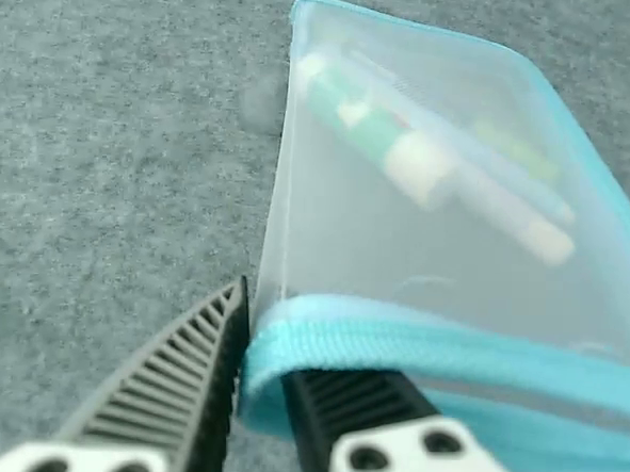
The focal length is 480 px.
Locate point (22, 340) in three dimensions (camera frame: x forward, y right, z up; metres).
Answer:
(0.177, -0.108, -0.039)

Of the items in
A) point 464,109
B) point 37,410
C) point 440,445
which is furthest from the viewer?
point 464,109

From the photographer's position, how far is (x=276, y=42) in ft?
0.765

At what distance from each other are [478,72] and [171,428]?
8.13 inches

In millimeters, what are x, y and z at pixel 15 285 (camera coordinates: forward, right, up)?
(184, -115, -19)

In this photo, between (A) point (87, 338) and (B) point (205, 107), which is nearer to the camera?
(A) point (87, 338)

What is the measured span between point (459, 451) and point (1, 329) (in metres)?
0.173

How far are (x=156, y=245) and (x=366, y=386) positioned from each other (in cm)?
12.7

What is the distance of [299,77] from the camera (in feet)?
0.721

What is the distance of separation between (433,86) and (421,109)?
0.63 inches

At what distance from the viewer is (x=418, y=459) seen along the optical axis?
2.83 inches

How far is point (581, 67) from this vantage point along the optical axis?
0.239 metres

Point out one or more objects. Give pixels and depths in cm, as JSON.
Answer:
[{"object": "pouch", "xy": [413, 251], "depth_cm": 18.4}]

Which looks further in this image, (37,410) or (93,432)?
(37,410)

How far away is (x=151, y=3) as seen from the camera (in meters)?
0.239

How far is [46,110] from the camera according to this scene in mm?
213

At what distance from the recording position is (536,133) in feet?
0.693

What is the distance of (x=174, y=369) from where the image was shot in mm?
92
